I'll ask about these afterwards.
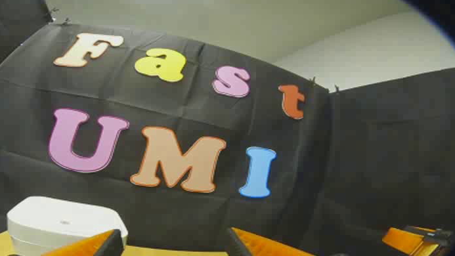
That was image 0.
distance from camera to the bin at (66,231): 194 millimeters
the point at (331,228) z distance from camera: 748 millimeters
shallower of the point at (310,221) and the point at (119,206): the point at (119,206)
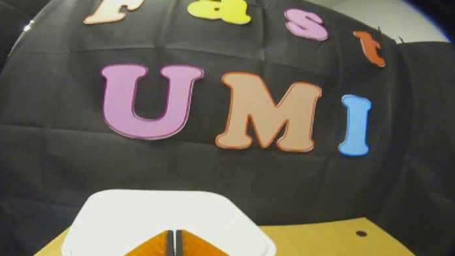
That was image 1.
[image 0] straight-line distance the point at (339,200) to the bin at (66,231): 994 millimeters
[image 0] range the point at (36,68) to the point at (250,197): 1187 millimeters
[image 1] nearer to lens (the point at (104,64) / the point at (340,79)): the point at (104,64)
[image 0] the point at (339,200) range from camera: 804 millimeters
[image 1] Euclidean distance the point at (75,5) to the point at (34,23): 206 millimeters
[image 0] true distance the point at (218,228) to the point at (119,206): 420 millimeters
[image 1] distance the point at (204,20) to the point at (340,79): 538 millimeters
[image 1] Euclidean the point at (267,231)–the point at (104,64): 871 millimeters
